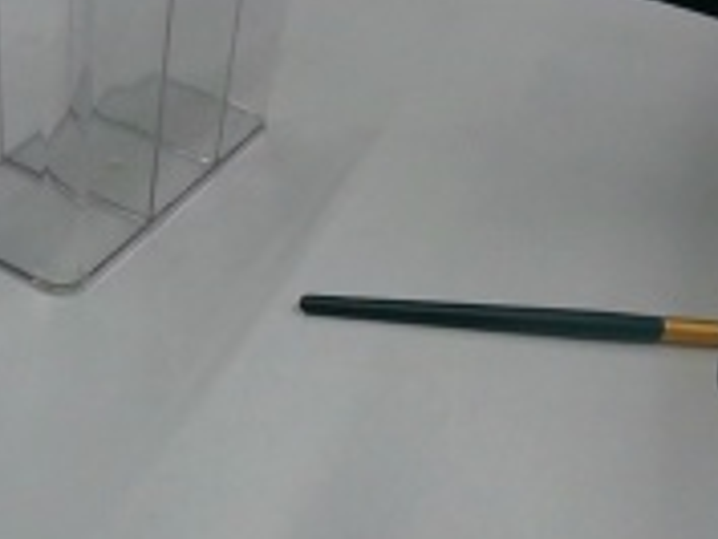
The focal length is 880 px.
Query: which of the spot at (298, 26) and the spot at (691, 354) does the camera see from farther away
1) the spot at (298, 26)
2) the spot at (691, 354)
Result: 1
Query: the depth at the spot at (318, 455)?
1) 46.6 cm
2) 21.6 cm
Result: 2
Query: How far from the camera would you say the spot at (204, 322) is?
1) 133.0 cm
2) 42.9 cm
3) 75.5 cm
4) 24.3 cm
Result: 4
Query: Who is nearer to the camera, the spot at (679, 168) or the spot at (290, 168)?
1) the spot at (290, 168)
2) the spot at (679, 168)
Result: 1
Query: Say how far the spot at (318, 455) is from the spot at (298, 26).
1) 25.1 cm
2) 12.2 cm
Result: 1
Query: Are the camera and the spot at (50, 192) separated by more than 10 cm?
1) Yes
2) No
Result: 1
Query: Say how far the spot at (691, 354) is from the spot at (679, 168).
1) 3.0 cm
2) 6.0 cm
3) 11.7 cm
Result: 3
